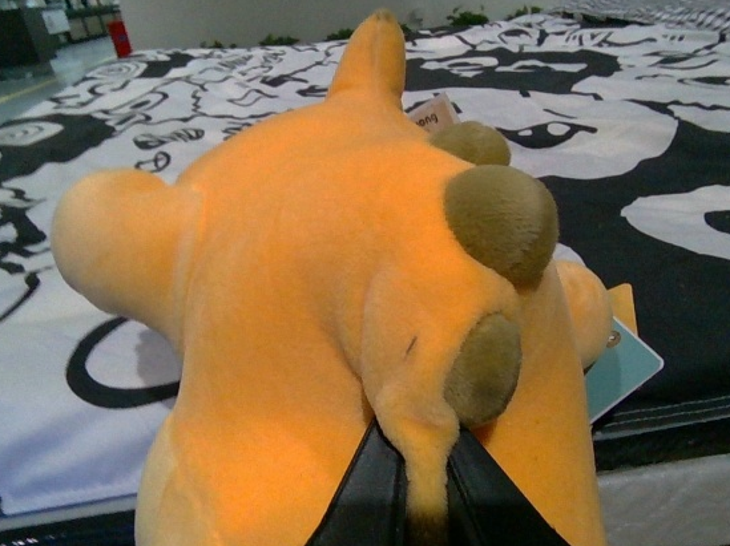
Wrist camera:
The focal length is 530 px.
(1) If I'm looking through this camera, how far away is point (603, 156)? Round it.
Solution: 43 cm.
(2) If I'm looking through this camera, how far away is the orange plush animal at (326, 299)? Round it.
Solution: 10 cm.
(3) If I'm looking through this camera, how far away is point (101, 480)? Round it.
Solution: 22 cm.
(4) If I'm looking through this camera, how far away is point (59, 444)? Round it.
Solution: 22 cm.
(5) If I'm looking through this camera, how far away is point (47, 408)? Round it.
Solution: 23 cm.
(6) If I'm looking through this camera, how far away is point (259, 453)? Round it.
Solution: 11 cm.
